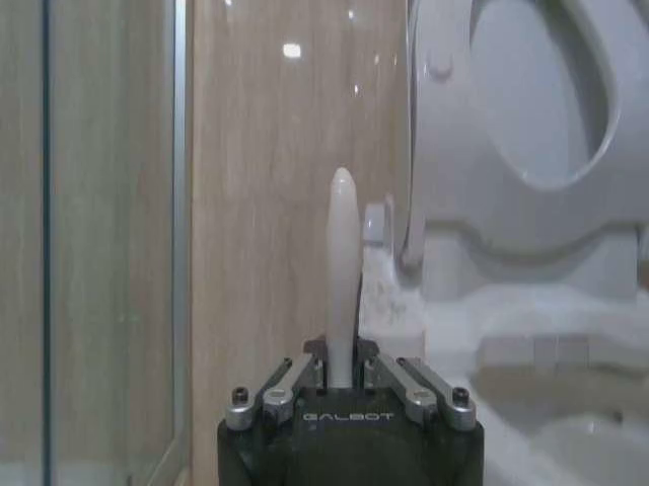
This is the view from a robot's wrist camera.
Q: When you look at this picture and think about how far things are from the camera, which would you say is nearer, pixel (394, 425) or pixel (477, 98)?
A: pixel (394, 425) B: pixel (477, 98)
A: A
Q: When you look at this picture and think about how far things are from the camera, which would you say is nearer, pixel (446, 107) or pixel (257, 284)?
A: pixel (257, 284) B: pixel (446, 107)
A: B
Q: When you look at this picture and think about how far things are from the camera, which would you say is nearer, pixel (182, 125) or pixel (447, 195)?
A: pixel (182, 125) B: pixel (447, 195)
A: B
Q: I'd like the distance from the camera to pixel (308, 280).
A: 26.9 cm B: 46.6 cm C: 80.7 cm
A: C
Q: Distance between pixel (447, 195) and pixel (257, 284) please
A: 49.6 cm B: 127.0 cm C: 203.1 cm D: 79.4 cm
A: A
